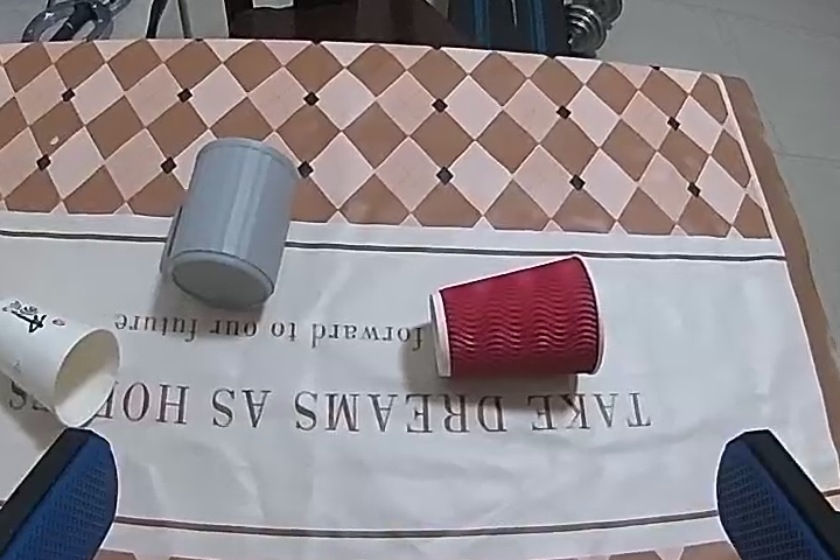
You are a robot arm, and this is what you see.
- Which side of the grey mug, left or right, should a spoon go if it must sit between the grey mug and the red ribbed paper cup located at (515, 319) in the picture?
= right
- Turning the image 90 degrees counterclockwise, in which half would the grey mug land, top or bottom?
= bottom
- If this image were a map with north pointing down, which of the white paper cup located at (48, 359) or the grey mug would lie further north?
= the white paper cup
- Is a left pan the correct fix for the white paper cup located at (48, 359) being off-centre?
= yes
- With the gripper at the image centre, which of its sides is more likely to bump the white paper cup located at (48, 359), right or left?
= left
